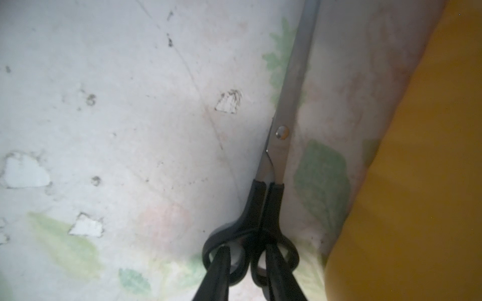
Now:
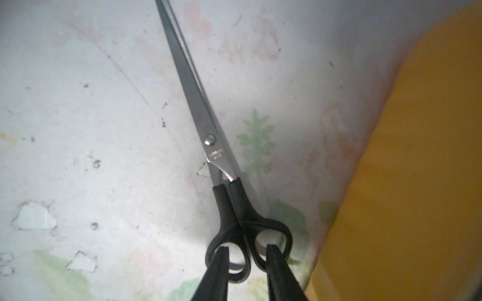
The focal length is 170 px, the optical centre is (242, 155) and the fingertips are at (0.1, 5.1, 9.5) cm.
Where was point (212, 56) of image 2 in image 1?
out of view
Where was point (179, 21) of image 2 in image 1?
out of view
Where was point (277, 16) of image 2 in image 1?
out of view
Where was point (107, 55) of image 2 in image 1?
out of view
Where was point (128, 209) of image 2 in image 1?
[134, 158]
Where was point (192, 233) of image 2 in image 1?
[213, 185]
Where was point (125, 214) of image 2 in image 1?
[131, 165]
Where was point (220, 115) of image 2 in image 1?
[241, 27]
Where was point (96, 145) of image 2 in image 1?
[89, 75]
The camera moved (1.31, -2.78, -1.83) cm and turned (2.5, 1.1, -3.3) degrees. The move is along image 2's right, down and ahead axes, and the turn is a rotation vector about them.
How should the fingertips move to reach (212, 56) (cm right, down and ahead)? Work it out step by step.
Same point in image 1: out of view, so can't triangulate
Estimated depth ≈ 8.8 cm
Right of the camera ≈ -1.6 cm
Down from the camera ≈ -4.8 cm
From the fingertips = (right, down, depth) − fingertips = (-1.6, -4.8, 8.8) − (0.1, 5.1, 9.5) = (-1.7, -9.9, -0.7) cm
If I closed now, would that point be between the fingertips? no
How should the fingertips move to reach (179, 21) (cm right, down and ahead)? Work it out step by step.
Same point in image 1: out of view, so can't triangulate
Estimated depth ≈ 8.4 cm
Right of the camera ≈ -3.1 cm
Down from the camera ≈ -6.2 cm
From the fingertips = (right, down, depth) − fingertips = (-3.1, -6.2, 8.4) − (0.1, 5.1, 9.5) = (-3.2, -11.3, -1.1) cm
If I closed now, would that point be between the fingertips? no
